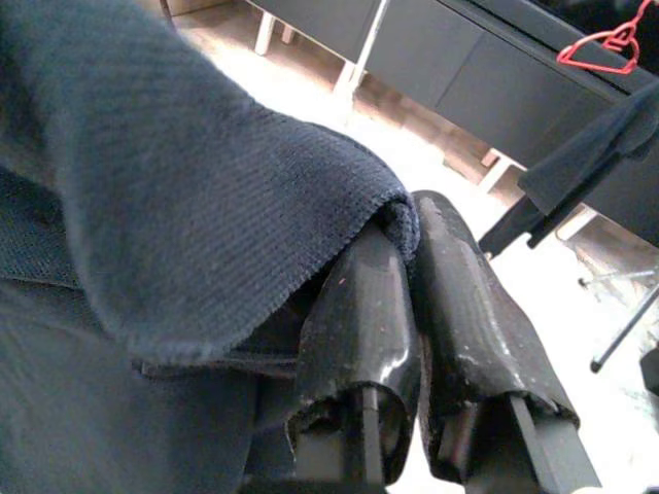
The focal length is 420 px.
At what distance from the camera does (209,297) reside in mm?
65

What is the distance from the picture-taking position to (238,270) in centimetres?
6.6

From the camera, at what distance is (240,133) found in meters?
0.07

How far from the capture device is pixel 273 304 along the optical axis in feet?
0.23

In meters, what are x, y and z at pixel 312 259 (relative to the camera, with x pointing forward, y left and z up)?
(0.068, 0.003, -0.003)

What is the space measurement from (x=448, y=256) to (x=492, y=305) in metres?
0.01

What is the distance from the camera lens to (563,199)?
3.242ft

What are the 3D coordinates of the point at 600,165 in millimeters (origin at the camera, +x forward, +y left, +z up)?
(955, -624, 176)

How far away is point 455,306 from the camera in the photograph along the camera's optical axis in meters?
0.06

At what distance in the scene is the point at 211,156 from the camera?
71mm

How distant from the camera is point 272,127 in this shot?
74 mm

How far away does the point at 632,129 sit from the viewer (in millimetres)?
900

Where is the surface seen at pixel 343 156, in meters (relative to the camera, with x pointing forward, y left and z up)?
(0.075, -0.002, 0.015)

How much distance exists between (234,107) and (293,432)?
0.05m
